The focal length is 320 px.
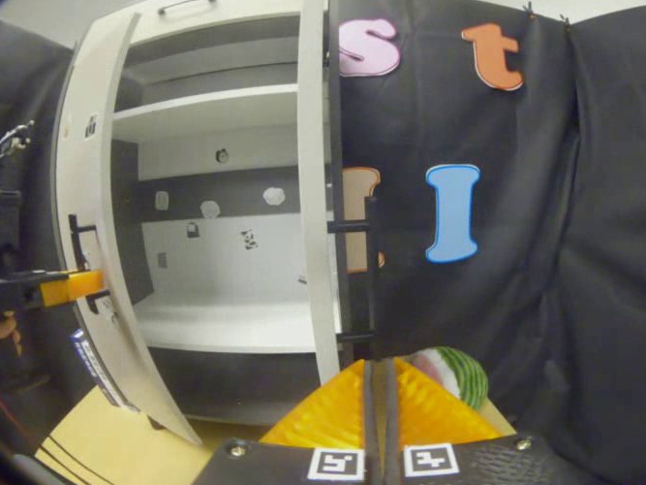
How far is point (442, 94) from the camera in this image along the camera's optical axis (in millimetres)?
659

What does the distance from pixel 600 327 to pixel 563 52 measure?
0.864 metres

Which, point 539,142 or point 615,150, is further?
point 539,142

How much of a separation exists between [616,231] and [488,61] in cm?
58.7

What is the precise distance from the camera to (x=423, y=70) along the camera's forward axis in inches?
25.50

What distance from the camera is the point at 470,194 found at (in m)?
0.742

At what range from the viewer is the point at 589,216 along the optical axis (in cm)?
58.1

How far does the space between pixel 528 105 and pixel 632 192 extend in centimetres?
37.9

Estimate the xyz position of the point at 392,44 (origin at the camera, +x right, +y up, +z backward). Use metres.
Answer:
(0.155, 0.575, -0.630)

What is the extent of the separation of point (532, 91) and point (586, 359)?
0.856m

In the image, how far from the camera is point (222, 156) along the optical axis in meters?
0.665

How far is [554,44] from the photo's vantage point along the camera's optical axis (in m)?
0.497

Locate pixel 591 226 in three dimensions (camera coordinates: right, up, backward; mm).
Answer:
(679, 43, -577)

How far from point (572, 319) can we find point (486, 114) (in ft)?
2.284

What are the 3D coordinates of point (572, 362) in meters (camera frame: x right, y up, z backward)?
(0.720, -0.421, -0.636)

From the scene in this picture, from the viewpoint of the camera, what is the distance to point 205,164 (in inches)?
26.62

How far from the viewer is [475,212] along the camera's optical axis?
0.758 m

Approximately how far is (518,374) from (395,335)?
0.545 metres

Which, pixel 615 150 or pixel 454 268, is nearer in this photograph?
pixel 615 150

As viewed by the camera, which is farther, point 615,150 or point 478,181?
point 478,181

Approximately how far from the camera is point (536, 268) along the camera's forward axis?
0.758 m
